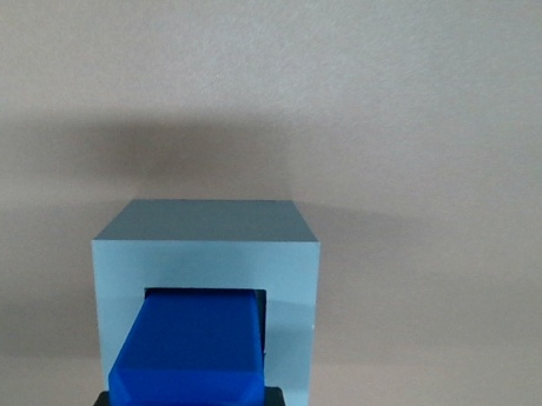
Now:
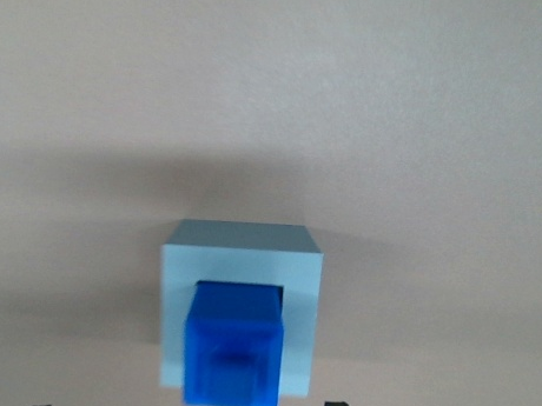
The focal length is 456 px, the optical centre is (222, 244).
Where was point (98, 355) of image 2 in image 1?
[39, 379]
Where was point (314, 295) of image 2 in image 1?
[309, 303]
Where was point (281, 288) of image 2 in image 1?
[262, 295]
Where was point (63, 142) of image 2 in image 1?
out of view
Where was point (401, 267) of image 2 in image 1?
[415, 246]
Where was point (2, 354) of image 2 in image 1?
out of view
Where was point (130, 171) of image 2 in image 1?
[54, 141]
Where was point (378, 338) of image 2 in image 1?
[389, 335]
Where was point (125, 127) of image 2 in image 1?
[42, 81]
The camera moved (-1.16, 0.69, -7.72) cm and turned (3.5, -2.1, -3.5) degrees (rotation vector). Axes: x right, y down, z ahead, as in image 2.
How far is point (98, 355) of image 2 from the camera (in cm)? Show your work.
Match in image 1: (39, 379)
Lens distortion: small
Without the rotation = (39, 379) rotated by (-3.5, 2.1, 3.5) degrees = (46, 397)
Parallax in x = 46 - 98 = -52 px
Pixels from centre = 46 - 222 = -176 px
Depth = (focal length * move right - pixels from centre * move ahead) / parallax = (456 * (-1.16) - (-176) * (-7.72)) / (-52) = (-528.96 - 1358.72) / (-52) = -1887.68 / (-52) = 36.3 cm
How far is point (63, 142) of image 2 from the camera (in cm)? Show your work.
Match in image 1: out of view, so can't triangulate
Depth: about 32.5 cm
